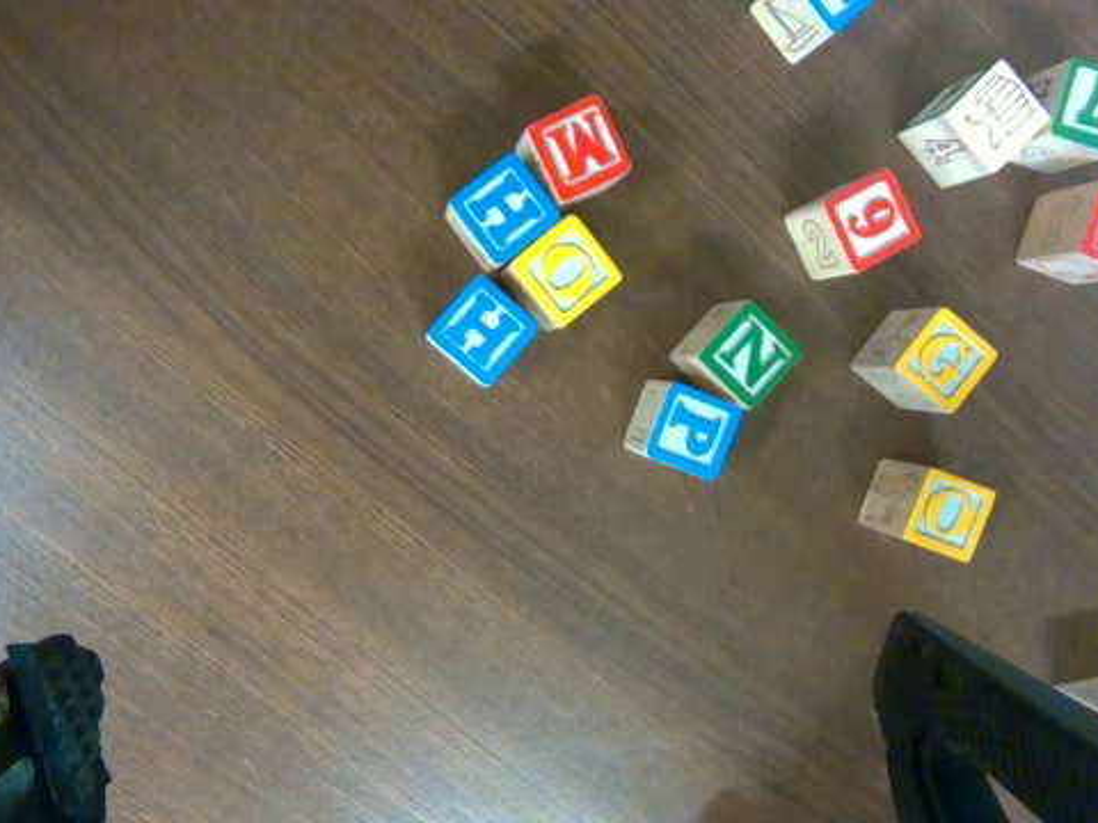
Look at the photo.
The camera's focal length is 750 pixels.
The z-distance from the camera to the blue-topped block at (502, 213) is 26.9cm.
The z-distance from the camera to the blue block at (481, 332) is 27.1cm.
Edge to edge, the blue block at (481, 332) spans 2.9cm.
The blue-topped block at (502, 213) measures 3.4cm across.
The real-world distance between the blue block at (481, 332) and the blue-topped block at (502, 213) is approximately 4.4cm.
